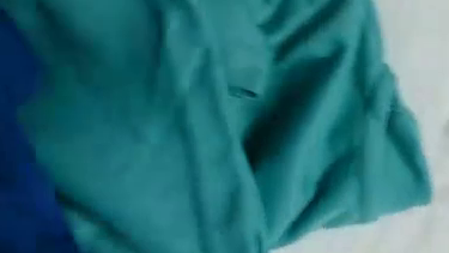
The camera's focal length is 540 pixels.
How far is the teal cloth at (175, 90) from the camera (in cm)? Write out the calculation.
Real size: about 13.7 cm
Edge pixels: (33, 141), (376, 19)
Apparent size = sqrt((376 - 33)^2 + (141 - 19)^2) = 364 px
Distance from the camera = focal length * real size / apparent size = 540 * 13.7 / 364 = 20.3 cm
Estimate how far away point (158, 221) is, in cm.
21.0
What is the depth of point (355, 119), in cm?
20.3
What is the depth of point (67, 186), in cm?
21.5
